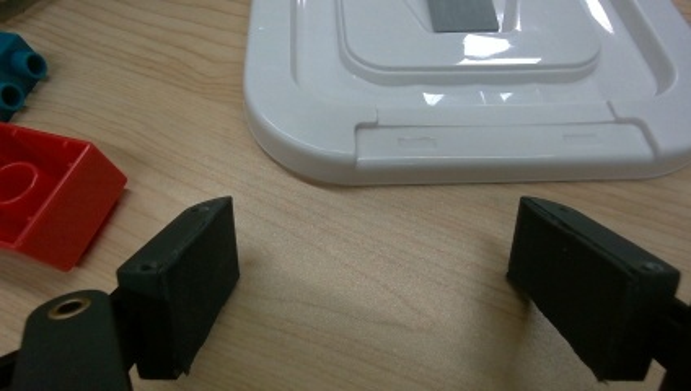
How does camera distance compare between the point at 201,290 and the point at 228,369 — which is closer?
the point at 201,290

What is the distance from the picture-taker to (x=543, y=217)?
0.077 meters

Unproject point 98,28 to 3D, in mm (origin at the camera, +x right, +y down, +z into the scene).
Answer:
(-108, -73, 154)

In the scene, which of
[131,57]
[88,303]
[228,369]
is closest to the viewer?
[88,303]

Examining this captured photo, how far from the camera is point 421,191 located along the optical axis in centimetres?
11.3

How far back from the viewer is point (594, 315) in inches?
2.56

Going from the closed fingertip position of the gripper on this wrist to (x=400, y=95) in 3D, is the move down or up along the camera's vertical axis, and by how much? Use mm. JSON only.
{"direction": "up", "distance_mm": 42}

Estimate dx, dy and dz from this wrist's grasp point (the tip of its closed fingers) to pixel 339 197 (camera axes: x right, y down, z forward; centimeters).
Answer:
(-1.0, -0.6, 0.0)

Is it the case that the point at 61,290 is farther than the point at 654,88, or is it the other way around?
the point at 654,88

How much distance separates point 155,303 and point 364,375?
5.5 cm

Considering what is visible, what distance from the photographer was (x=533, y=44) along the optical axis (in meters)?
0.132

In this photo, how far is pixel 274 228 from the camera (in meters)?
0.108

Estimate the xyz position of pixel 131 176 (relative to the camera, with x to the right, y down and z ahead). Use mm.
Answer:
(-71, -6, 117)

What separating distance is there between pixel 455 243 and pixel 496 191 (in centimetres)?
2.4

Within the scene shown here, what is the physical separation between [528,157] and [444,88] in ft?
0.128

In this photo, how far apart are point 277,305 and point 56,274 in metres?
0.065

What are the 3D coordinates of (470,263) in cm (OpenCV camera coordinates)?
(3.6, 2.0, 10.2)

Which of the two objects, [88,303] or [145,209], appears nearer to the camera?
[88,303]

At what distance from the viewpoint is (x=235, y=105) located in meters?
0.132

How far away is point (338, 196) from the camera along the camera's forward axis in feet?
0.371

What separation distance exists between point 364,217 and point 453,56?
70 millimetres

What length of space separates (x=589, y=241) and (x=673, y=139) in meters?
0.076

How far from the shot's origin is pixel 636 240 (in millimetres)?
105

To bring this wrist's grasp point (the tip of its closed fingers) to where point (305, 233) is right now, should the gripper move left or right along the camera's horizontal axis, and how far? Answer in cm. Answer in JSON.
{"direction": "left", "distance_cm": 2.1}

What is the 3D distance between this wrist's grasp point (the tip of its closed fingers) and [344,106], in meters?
0.036

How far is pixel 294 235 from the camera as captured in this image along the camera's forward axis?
4.20 inches

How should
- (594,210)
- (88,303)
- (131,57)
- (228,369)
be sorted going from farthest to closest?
(131,57), (594,210), (228,369), (88,303)
